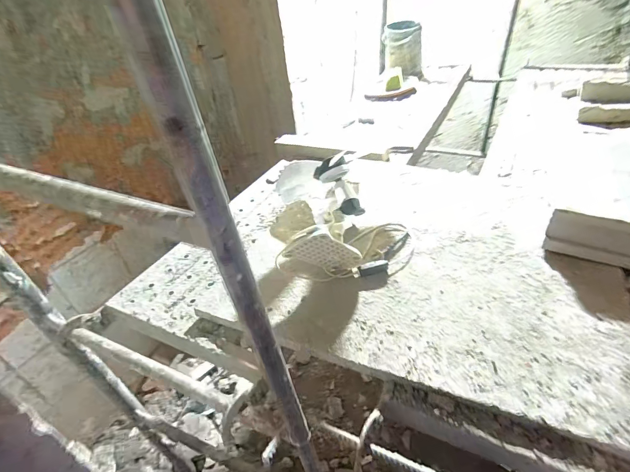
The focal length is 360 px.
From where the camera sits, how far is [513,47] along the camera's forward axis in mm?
1889

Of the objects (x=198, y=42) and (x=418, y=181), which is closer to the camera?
(x=418, y=181)

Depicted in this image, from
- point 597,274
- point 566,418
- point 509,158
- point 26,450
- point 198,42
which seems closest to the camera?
point 26,450

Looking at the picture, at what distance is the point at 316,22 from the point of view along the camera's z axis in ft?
5.037

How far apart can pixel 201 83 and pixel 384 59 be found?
2.958 ft

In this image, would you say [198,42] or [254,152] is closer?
[198,42]

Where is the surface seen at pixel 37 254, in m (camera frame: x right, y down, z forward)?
(-0.778, 0.051, 1.110)

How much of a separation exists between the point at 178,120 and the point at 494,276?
607 mm

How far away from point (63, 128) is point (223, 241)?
1.106 m

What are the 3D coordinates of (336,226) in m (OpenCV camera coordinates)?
(0.043, -0.017, 0.662)

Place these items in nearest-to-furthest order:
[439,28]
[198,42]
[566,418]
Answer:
[566,418] → [198,42] → [439,28]

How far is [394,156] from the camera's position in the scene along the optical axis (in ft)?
3.583

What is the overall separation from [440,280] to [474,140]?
189.1 centimetres

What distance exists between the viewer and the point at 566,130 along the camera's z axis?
1084 millimetres

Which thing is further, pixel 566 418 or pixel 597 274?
pixel 597 274

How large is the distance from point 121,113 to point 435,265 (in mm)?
1141

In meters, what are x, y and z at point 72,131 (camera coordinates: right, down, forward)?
(-0.705, -0.307, 1.140)

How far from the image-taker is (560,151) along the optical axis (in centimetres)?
99.6

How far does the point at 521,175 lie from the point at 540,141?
0.797ft

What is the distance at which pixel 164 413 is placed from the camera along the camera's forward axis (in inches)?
59.49

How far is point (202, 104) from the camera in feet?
4.998

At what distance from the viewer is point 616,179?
69.1cm

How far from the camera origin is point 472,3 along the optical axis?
4.984 feet
